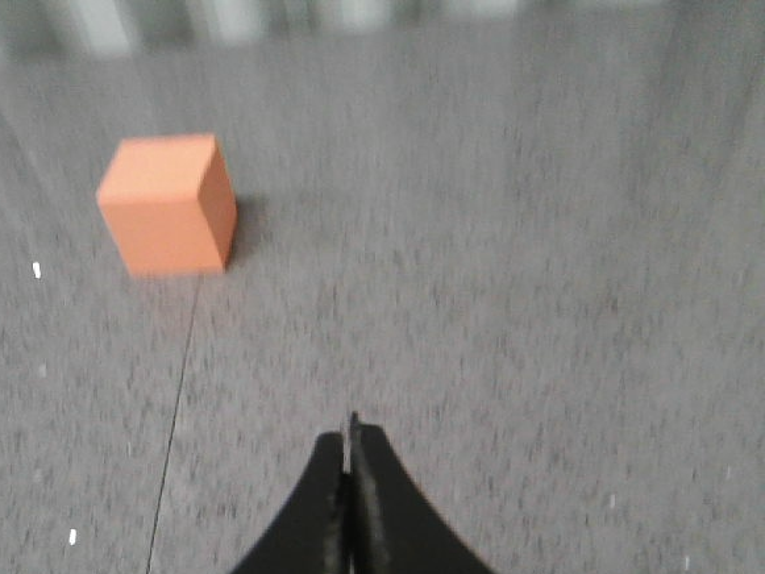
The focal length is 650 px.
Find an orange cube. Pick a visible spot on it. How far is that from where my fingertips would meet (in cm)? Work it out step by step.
Where the fingertips would meet: at (356, 478), depth ≈ 11.7 cm
Orange cube: at (166, 200), depth ≈ 36.6 cm
Forward = object depth − fingertip depth = 36.6 − 11.7 = 24.9 cm
Right of the fingertips ≈ -10.0 cm
Down from the fingertips ≈ -8.8 cm
Total distance = √(forward² + right² + down²) = √(24.9² + (-10.0)² + (-8.8)²) = 28.2 cm
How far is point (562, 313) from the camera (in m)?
0.35
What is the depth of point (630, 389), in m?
0.32
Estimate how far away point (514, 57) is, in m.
0.56
